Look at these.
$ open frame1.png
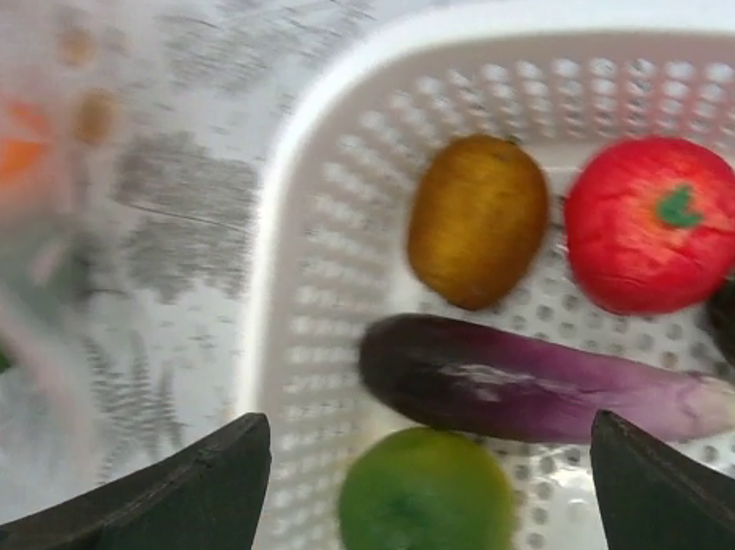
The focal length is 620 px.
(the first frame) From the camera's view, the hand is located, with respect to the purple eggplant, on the left.
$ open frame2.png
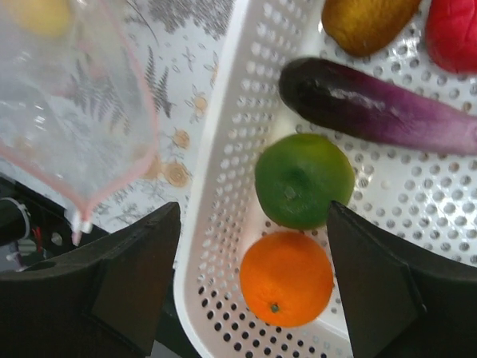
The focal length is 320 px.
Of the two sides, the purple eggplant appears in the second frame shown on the right.
